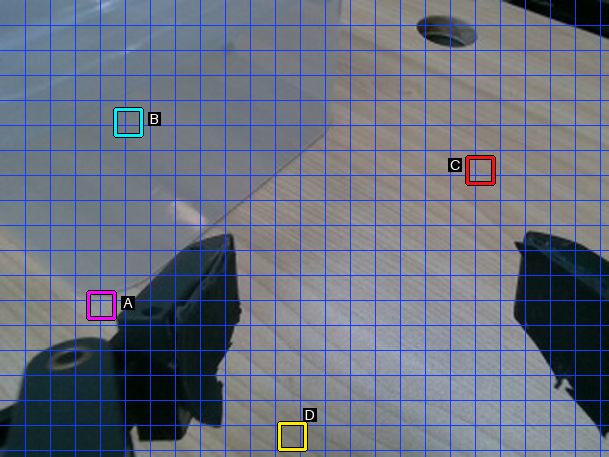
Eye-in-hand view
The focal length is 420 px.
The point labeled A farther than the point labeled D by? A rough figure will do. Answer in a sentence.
The point labeled A is 32 mm farther back.
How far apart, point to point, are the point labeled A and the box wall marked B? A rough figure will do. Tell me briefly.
About 84 mm.
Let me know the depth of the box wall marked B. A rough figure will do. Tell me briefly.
About 143 mm.
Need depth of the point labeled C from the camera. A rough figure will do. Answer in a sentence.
It's 233 mm away.
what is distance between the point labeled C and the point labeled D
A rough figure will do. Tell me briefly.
Straight line: 173 mm.
